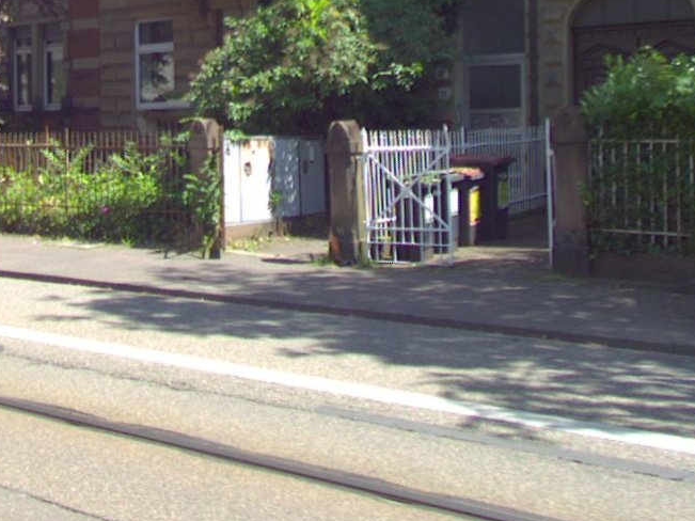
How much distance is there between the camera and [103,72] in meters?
21.8

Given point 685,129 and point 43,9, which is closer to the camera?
point 685,129

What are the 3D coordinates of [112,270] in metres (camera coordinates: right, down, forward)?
(-2.53, 0.13, 11.41)

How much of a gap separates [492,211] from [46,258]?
5.59m

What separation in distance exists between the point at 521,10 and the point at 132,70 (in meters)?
8.13

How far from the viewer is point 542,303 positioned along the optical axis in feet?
30.6

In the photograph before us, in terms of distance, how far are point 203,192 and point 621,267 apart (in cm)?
486

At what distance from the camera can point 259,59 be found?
15193 mm

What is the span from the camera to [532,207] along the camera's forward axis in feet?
55.0

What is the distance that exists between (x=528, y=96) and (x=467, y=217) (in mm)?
4619

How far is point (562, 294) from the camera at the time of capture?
9837 millimetres

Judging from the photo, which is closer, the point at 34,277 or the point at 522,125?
the point at 34,277

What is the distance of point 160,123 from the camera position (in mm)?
19268

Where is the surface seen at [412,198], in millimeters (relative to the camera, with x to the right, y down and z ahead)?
(662, -658, 11825)

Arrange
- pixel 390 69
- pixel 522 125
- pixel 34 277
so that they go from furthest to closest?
pixel 522 125 > pixel 390 69 > pixel 34 277

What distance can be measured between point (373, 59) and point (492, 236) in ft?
9.09

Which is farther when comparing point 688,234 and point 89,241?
point 89,241

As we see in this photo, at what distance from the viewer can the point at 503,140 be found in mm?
15881

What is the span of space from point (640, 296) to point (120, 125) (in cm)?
1425

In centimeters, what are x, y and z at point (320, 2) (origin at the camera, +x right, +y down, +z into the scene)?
(-36, -348, 1478)

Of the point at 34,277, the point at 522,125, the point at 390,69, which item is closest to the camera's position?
the point at 34,277

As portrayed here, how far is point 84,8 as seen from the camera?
22.0m

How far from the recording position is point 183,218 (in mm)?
13543
